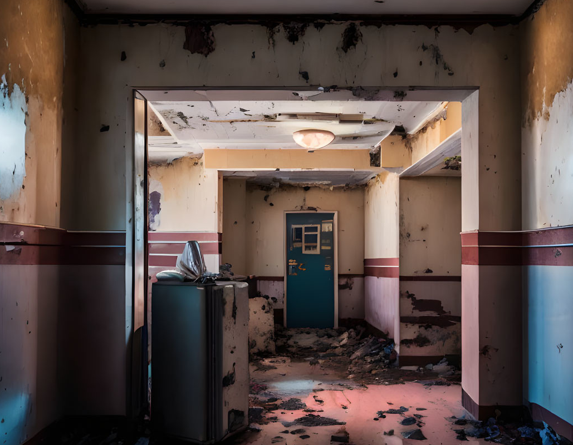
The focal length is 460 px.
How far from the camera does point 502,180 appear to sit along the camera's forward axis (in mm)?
3125

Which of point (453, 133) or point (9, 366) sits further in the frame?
point (453, 133)

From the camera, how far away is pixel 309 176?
7.01 m

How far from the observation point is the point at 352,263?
26.1 feet

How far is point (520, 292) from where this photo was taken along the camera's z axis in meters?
3.08

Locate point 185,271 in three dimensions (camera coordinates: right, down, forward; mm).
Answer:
(-654, 320, 2985)

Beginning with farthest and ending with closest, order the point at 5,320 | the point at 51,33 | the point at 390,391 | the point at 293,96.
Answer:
the point at 390,391 > the point at 293,96 > the point at 51,33 > the point at 5,320

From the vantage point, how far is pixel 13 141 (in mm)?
2311

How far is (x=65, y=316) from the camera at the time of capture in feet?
9.64

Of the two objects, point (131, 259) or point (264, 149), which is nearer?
point (131, 259)

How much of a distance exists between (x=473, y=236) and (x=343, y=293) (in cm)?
484

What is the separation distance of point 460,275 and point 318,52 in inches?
133

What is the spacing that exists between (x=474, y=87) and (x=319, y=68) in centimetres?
106

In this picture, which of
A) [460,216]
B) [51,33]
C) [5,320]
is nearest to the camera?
[5,320]

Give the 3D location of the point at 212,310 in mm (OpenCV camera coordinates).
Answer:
(-445, 535, 2789)

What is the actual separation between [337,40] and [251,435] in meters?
2.70

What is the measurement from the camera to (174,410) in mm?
2828

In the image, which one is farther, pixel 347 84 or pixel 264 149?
pixel 264 149

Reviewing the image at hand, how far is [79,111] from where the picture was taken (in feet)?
10.1

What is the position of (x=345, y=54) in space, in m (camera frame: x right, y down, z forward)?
(0.40, -1.14, 3.11)

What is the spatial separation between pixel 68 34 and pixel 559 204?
3.18m

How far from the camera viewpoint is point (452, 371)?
4900mm

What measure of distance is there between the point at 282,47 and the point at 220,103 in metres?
1.13
